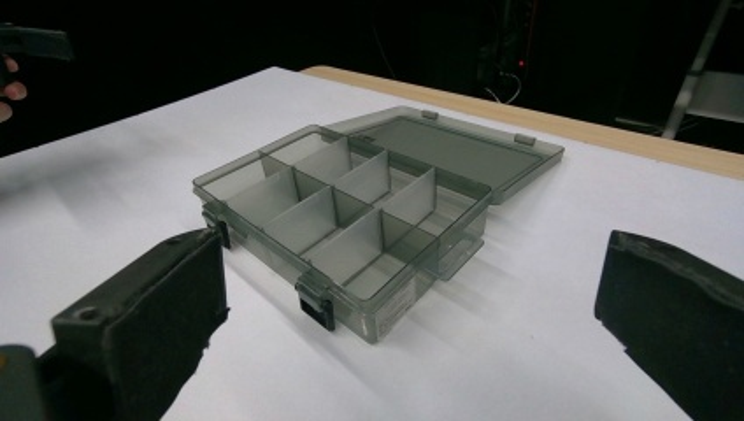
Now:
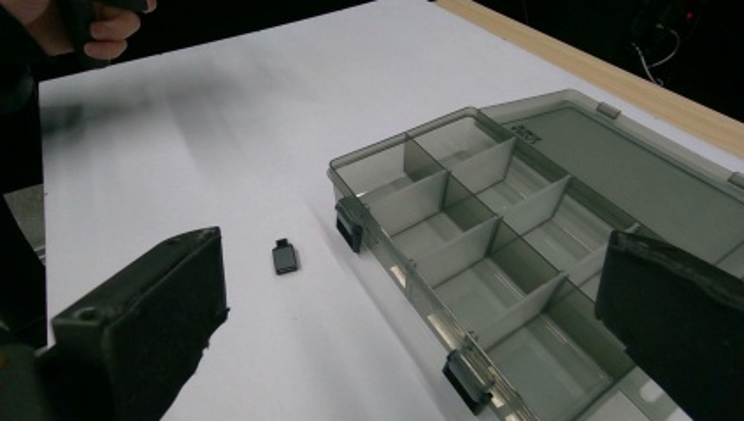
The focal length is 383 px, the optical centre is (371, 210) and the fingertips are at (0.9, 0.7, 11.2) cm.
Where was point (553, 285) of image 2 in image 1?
[372, 218]
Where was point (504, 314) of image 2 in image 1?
[328, 244]
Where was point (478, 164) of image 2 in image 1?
[319, 159]
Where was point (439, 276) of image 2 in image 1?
[299, 246]
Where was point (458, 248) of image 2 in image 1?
[304, 216]
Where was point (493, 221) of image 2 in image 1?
[328, 190]
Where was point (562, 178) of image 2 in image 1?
[380, 153]
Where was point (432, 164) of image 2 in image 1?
[283, 167]
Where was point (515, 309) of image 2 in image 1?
[338, 239]
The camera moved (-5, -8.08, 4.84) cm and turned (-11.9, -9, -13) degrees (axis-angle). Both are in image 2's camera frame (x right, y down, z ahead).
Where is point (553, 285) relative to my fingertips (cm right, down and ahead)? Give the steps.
Same point in image 1: (372, 218)
Lens distortion: small
Corrected for the turn = (372, 218) rotated by (11.9, 9, 13) degrees = (440, 145)
Shift in y = 145 - 285 = -140 px
Pixels from centre = 145 - 210 = -65 px
Depth = (focal length * move down - pixels from centre * move ahead) / shift = (383 * (-8.08) - (-65) * 4.84) / (-140) = (-3094.64 - (-314.6)) / (-140) = -2780.04 / (-140) = 19.9 cm
Right of the camera = (x - centre x) * depth / focal length = (553 - 371) * 19.9 / 383 = 9.5 cm
Down from the camera = (y - centre y) * depth / focal length = (285 - 210) * 19.9 / 383 = 3.9 cm
Offset = (right, down, depth) - fingertips = (9.5, 3.9, 19.9) - (0.9, 0.7, 11.2) = (8.6, 3.2, 8.7) cm
Is that point where the fingertips would close? no
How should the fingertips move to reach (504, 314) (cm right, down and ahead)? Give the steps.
Same point in image 1: (328, 244)
Lens distortion: small
Corrected for the turn = (328, 244) rotated by (11.9, 9, 13) degrees = (391, 161)
Shift in y = 161 - 314 = -153 px
Pixels from centre = 161 - 210 = -49 px
Depth = (focal length * move down - pixels from centre * move ahead) / shift = (383 * (-8.08) - (-49) * 4.84) / (-153) = (-3094.64 - (-237.16)) / (-153) = -2857.48 / (-153) = 18.7 cm
Right of the camera = (x - centre x) * depth / focal length = (504 - 371) * 18.7 / 383 = 6.5 cm
Down from the camera = (y - centre y) * depth / focal length = (314 - 210) * 18.7 / 383 = 5.1 cm
Offset = (right, down, depth) - fingertips = (6.5, 5.1, 18.7) - (0.9, 0.7, 11.2) = (5.6, 4.4, 7.5) cm
Is that point where the fingertips would close? no
